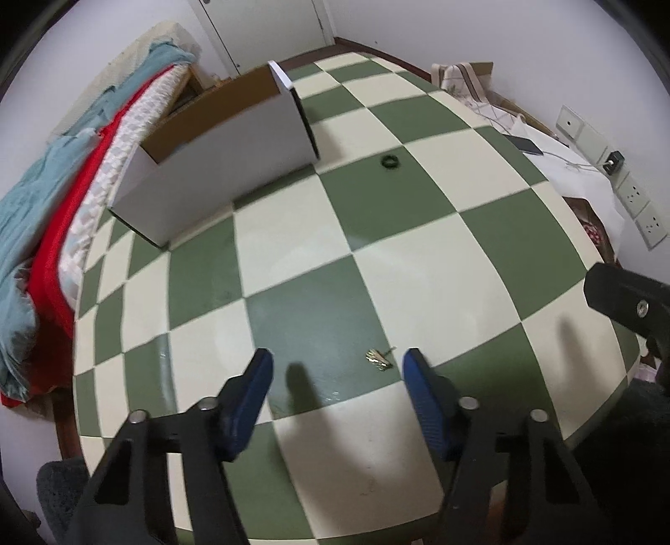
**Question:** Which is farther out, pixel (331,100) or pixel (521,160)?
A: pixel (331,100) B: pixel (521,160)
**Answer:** A

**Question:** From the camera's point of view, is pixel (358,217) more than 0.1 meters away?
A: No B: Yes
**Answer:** B

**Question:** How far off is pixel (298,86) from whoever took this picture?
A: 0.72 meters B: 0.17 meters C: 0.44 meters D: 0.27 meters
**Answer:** D

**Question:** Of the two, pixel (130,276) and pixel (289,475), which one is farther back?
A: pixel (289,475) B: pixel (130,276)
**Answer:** B

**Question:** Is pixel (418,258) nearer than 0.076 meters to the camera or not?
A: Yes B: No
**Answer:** B

